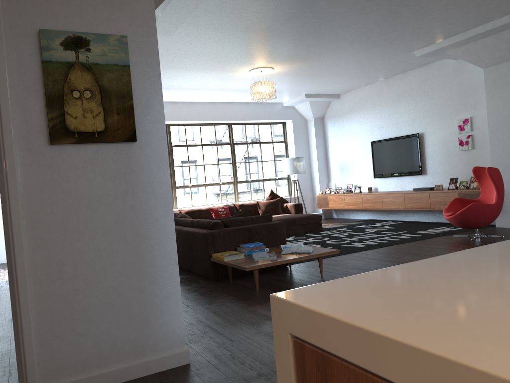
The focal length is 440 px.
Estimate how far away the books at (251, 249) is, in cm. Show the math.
Endpoints: (237, 249), (265, 248)
Physical span ≈ 32.1 cm
Apparent span = √((265 - 237)² + (249 - 248)²) = 28 px
Depth = focal length × physical span / apparent span = 440 × 32.1 / 28 = 504.4 cm
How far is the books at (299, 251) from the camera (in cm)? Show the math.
Endpoints: (282, 251), (313, 249)
Physical span ≈ 33.6 cm
Apparent span = √((313 - 282)² + (251 - 249)²) = 31 px
Depth = focal length × physical span / apparent span = 440 × 33.6 / 31 = 476.9 cm
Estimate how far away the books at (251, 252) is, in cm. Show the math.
Endpoints: (237, 251), (268, 250)
Physical span ≈ 34.9 cm
Apparent span = √((268 - 237)² + (251 - 250)²) = 31 px
Depth = focal length × physical span / apparent span = 440 × 34.9 / 31 = 495.4 cm
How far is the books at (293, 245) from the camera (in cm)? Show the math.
Endpoints: (280, 247), (303, 243)
Physical span ≈ 26.6 cm
Apparent span = √((303 - 280)² + (247 - 243)²) = 23 px
Depth = focal length × physical span / apparent span = 440 × 26.6 / 23 = 508.9 cm
